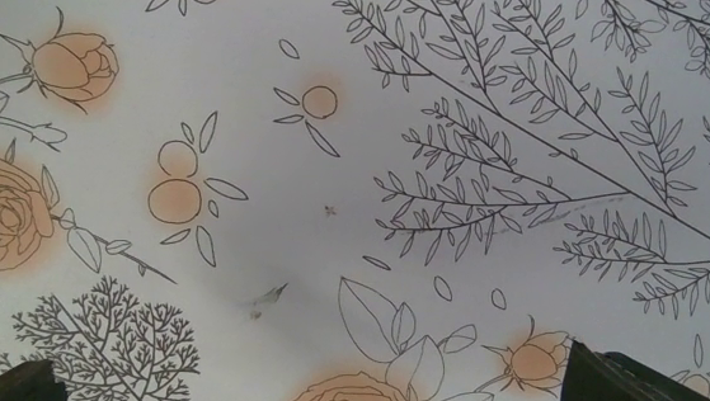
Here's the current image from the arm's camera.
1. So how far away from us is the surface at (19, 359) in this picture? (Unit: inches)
About 5.0 inches.
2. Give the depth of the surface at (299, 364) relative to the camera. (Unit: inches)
About 5.5 inches.
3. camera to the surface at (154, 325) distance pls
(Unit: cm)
About 13.2 centimetres.
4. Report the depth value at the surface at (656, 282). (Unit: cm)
About 15.3 centimetres.
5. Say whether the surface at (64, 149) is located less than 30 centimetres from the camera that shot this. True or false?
True.
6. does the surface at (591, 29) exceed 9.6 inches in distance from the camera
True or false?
False.
